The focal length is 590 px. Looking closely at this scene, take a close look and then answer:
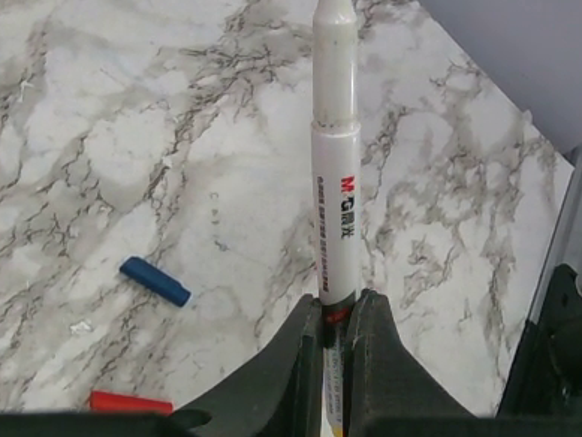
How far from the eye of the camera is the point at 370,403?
0.261 ft

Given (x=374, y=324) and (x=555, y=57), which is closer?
(x=374, y=324)

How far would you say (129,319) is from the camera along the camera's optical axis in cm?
34.1

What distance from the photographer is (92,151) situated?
1.226ft

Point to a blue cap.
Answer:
(156, 282)

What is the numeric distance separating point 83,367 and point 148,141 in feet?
0.490

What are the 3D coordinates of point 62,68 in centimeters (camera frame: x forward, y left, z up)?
(38.8, 14.1, 9.3)

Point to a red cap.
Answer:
[132, 401]

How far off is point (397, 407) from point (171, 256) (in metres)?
0.304

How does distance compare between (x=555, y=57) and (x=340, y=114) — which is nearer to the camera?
(x=340, y=114)

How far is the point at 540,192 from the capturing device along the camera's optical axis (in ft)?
1.970

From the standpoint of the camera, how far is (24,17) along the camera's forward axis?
0.391 metres

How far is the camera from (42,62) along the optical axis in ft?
1.259

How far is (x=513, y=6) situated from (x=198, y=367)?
0.511 meters

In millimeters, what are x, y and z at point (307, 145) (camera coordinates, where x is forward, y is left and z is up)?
(462, -14, 56)

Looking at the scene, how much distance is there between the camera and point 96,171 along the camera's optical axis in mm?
370

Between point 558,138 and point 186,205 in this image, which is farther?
point 558,138

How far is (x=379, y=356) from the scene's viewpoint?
0.099 metres

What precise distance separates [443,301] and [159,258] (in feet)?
0.751
